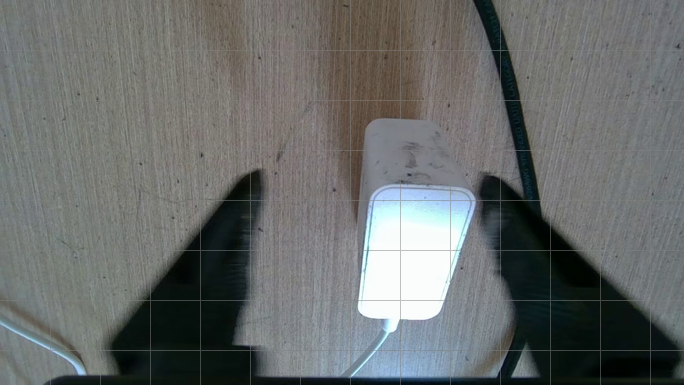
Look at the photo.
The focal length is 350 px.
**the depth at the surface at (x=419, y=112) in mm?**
145 millimetres.

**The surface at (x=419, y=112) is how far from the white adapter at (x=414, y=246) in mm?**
68 millimetres.

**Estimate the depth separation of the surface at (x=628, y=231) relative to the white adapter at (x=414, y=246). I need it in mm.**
59 millimetres.

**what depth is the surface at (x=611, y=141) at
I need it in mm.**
146 millimetres.

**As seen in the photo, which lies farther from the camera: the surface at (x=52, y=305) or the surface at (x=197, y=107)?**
The surface at (x=52, y=305).

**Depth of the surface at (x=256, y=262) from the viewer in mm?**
167 millimetres.

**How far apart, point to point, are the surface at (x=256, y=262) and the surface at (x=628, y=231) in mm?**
174 millimetres.

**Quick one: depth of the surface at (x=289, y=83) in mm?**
142 millimetres.

